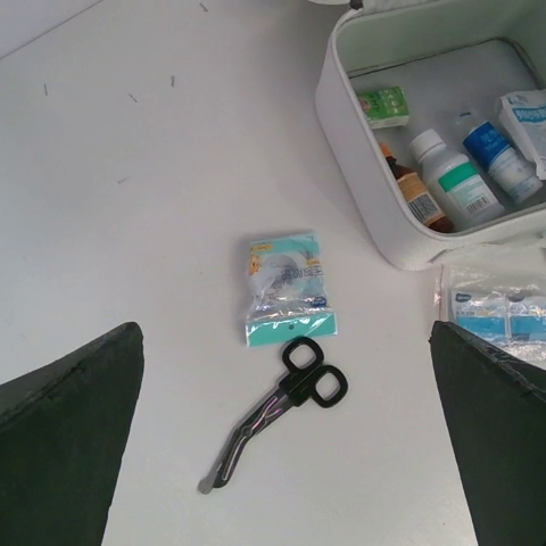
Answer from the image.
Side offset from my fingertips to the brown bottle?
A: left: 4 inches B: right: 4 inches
B: right: 4 inches
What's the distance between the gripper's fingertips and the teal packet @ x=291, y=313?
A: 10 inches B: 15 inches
A: 10 inches
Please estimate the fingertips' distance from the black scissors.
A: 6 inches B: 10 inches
B: 10 inches
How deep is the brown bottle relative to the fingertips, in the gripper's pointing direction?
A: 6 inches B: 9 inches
B: 9 inches
